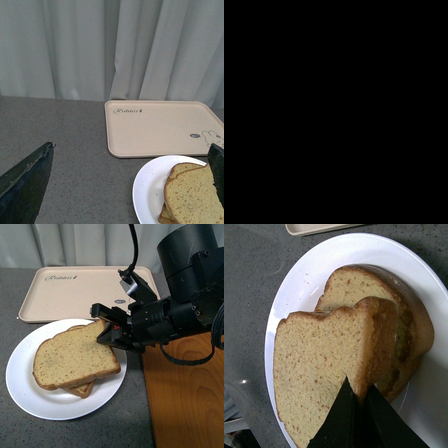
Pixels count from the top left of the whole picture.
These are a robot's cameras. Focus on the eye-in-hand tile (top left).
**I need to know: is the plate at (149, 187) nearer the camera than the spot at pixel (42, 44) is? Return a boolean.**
true

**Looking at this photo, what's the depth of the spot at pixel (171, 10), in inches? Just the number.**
20.3

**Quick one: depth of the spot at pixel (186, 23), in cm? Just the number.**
55.6

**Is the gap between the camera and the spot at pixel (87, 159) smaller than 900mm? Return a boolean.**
true

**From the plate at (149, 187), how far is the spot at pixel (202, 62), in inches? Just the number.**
17.8

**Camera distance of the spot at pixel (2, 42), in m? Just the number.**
0.569

